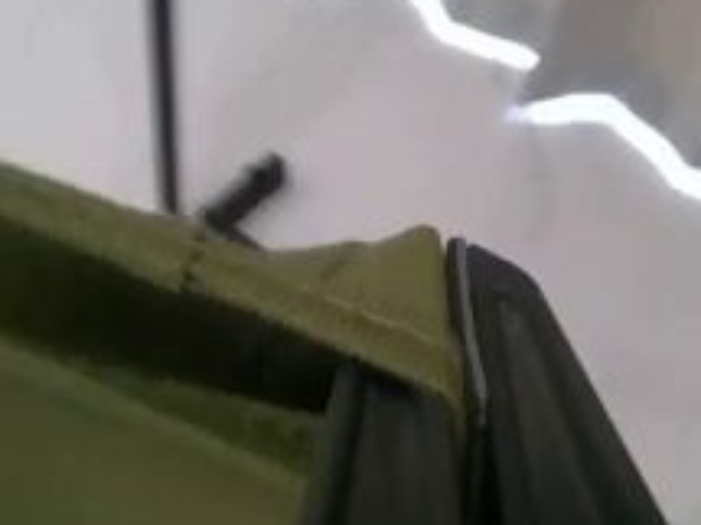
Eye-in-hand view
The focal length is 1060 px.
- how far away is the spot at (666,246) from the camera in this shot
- 1.40 m.
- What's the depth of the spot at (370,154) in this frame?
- 1.44 m.
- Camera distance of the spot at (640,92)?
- 1.49 m.
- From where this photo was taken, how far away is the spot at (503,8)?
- 1.54 m.
